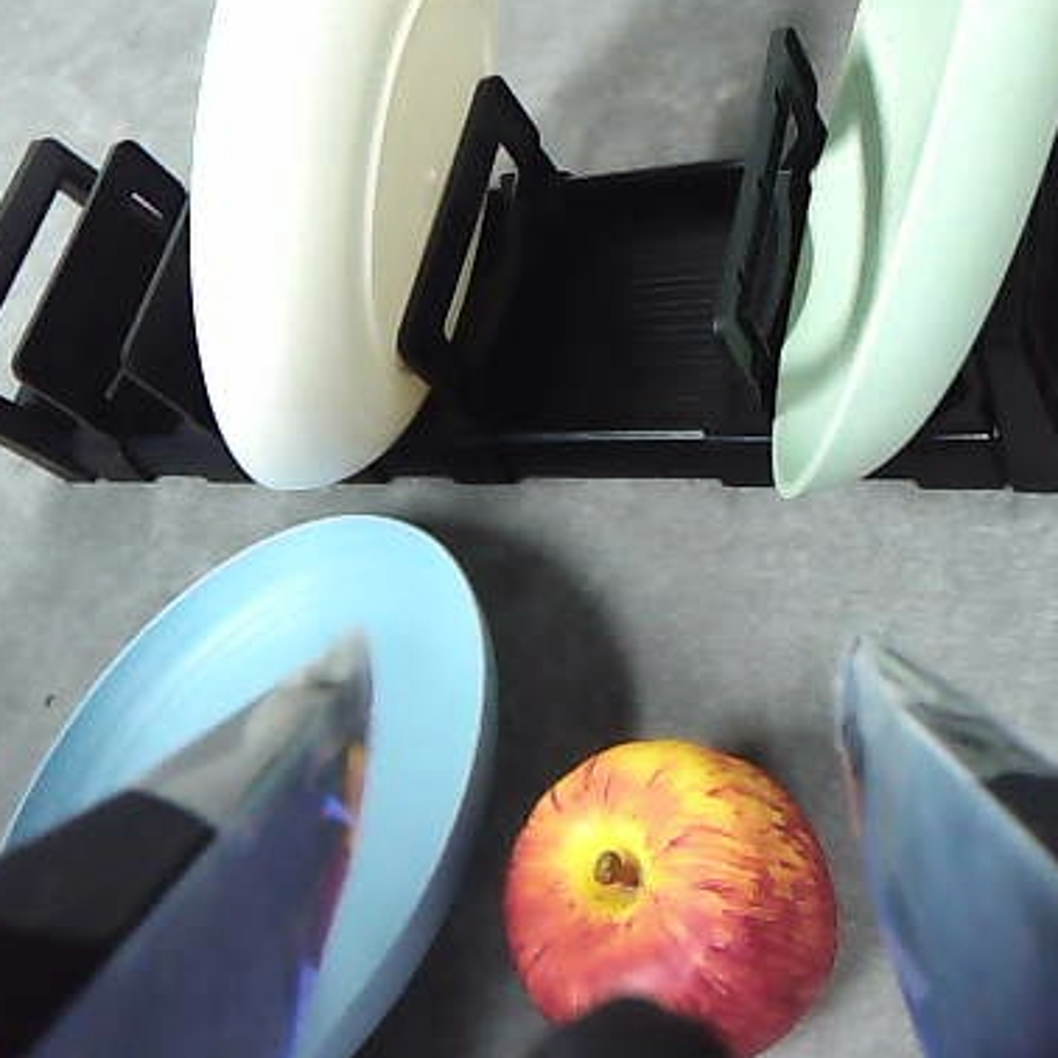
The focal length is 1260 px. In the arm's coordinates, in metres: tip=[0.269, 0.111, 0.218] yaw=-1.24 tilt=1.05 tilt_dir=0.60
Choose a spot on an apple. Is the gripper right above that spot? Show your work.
Apple: at (664, 874)
Where the gripper would land: (973, 1029)
Offset right in the picture ≈ -0.049 m
Offset up in the picture ≈ 0.021 m
Picture right, in the arm's axes = (cos(yaw), sin(yaw)) = (cos(-1.24), sin(-1.24)) = (0.325, -0.946)
Picture up, in the arm's axes = (-sin(yaw), cos(yaw)) = (0.946, 0.325)
Move = offset right × picture right + offset up × picture up = -0.049 × (0.325, -0.946) + 0.021 × (0.946, 0.325) = (0.004, 0.053) m
Target = tip + move = (0.269, 0.111) + (0.004, 0.053) = (0.273, 0.164) m
Length of the move = √(0.004² + 0.053²) = 0.053 m
Lined up (within 0.02 m)? 0.053 ≥ 0.02, so no
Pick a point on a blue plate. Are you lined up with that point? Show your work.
Blue plate: at (328, 580)
Where the gripper would land: (973, 1029)
Offset right in the picture ≈ -0.184 m
Offset up in the picture ≈ 0.142 m
Picture right, in the arm's axes = (cos(yaw), sin(yaw)) = (cos(-1.24), sin(-1.24)) = (0.325, -0.946)
Picture up, in the arm's axes = (-sin(yaw), cos(yaw)) = (0.946, 0.325)
Move = offset right × picture right + offset up × picture up = -0.184 × (0.325, -0.946) + 0.142 × (0.946, 0.325) = (0.075, 0.220) m
Target = tip + move = (0.269, 0.111) + (0.075, 0.220) = (0.344, 0.331) m
Length of the move = √(0.075² + 0.220²) = 0.232 m
Lined up (within 0.02 m)? 0.232 ≥ 0.02, so no
